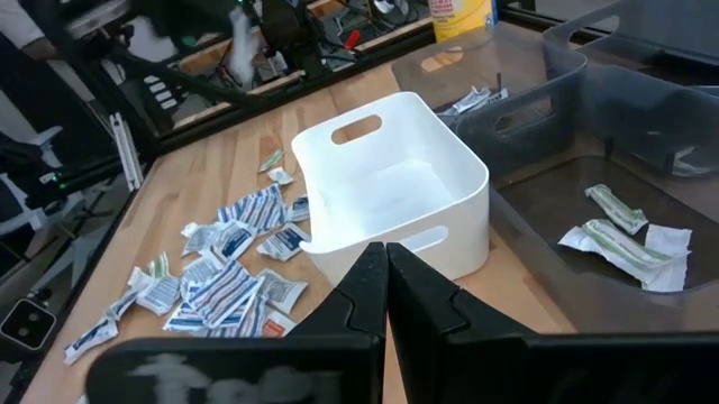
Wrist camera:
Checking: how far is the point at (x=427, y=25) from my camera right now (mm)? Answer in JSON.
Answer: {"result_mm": 746}
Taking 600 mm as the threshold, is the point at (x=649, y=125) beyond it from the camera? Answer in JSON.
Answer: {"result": false}
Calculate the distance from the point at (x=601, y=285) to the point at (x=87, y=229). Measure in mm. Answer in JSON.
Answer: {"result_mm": 3305}
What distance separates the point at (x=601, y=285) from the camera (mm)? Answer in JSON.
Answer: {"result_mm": 171}
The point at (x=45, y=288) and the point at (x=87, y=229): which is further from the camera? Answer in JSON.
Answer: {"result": "point at (x=87, y=229)"}
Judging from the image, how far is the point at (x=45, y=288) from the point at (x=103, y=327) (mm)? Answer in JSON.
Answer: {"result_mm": 2484}
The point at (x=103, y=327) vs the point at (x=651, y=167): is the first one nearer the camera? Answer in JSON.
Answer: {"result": false}
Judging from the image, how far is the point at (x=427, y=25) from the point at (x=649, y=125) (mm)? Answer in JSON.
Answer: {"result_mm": 569}
